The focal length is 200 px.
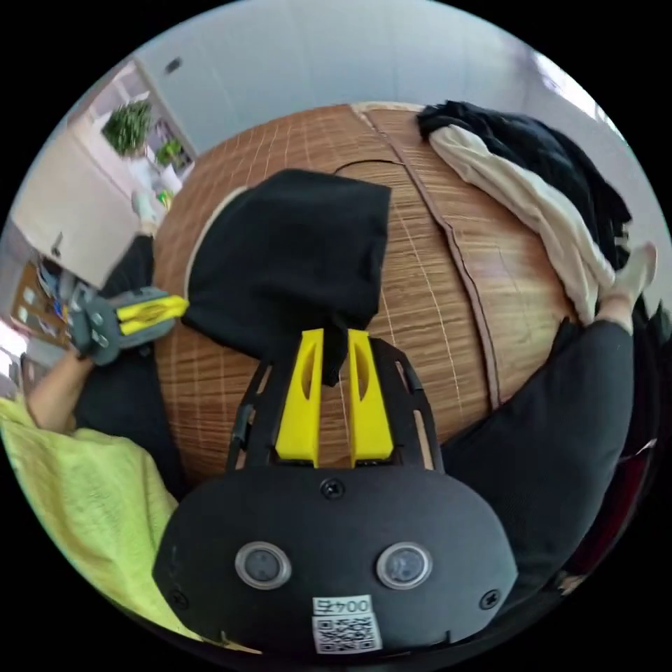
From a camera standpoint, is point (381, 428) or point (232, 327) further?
point (232, 327)

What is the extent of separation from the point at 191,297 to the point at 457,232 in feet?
1.58

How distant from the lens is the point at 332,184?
27.0 cm

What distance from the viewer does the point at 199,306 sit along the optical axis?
11.57 inches

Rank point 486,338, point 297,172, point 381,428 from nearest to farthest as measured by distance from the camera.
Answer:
point 381,428
point 486,338
point 297,172

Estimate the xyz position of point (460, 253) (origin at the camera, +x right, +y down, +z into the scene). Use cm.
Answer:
(18.7, -13.5, 24.5)

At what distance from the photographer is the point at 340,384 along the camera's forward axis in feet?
0.79

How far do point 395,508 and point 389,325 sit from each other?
0.738ft

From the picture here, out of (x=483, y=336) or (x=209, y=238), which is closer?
(x=483, y=336)

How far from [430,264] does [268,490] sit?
0.31 meters

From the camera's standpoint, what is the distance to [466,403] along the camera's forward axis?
0.685ft

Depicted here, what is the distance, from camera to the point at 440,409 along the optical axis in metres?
0.21

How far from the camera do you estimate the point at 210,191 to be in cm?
43.3

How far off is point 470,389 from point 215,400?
1.230ft

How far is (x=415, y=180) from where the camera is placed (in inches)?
11.85

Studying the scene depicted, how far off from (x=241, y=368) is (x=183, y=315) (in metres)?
0.17

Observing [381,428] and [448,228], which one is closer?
[381,428]

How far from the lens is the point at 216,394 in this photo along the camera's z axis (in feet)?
0.90

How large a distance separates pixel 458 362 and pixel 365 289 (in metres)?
0.15

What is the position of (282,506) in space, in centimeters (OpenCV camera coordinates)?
(-1.5, 4.4, 4.0)

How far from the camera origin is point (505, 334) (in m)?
0.21

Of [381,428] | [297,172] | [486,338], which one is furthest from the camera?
[297,172]

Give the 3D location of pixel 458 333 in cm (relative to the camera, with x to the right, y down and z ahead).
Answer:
(15.8, -1.2, 22.9)
